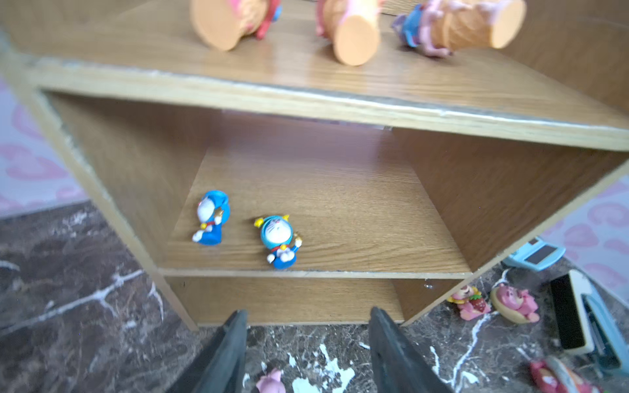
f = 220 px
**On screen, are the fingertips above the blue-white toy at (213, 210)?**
No

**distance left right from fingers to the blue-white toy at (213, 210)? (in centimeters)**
8.6 cm to the left

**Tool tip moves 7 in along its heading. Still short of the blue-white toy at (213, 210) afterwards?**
No

